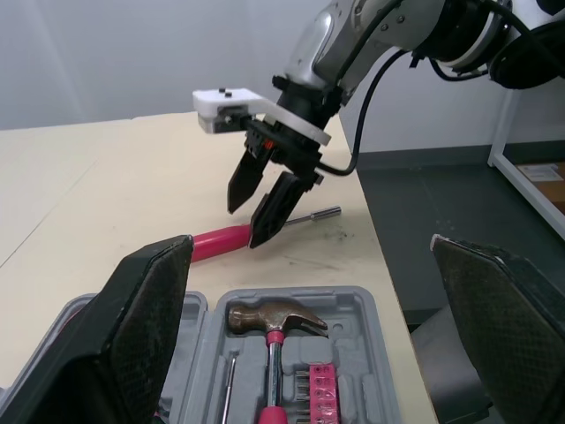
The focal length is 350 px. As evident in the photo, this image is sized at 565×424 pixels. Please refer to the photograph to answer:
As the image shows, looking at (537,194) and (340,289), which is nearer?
(340,289)

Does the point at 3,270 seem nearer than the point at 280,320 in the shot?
No

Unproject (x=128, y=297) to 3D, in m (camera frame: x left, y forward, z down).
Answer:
(0.029, 0.064, 0.015)

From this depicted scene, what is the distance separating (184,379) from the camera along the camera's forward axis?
0.224m

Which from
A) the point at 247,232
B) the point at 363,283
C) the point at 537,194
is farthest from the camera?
the point at 537,194

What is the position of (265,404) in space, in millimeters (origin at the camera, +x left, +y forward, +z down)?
(12, 211, 116)

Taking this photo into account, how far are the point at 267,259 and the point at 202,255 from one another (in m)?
0.062

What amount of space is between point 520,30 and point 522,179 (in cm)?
137.6

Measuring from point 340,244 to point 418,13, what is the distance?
19.9cm

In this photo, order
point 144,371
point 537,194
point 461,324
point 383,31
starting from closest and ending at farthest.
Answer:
point 144,371
point 461,324
point 383,31
point 537,194

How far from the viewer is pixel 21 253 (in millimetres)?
372

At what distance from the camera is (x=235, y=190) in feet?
1.126

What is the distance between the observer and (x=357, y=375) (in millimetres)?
222

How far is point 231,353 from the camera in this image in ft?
0.791

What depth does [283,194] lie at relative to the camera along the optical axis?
29.0 centimetres

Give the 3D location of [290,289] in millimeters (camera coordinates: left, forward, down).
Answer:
(-5, 271, 59)

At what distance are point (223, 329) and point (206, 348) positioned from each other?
0.064 feet

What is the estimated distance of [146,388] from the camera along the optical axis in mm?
68

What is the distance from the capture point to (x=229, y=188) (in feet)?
1.128

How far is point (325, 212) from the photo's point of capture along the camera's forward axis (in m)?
0.372

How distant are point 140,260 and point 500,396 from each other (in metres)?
0.082

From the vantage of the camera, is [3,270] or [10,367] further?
[3,270]
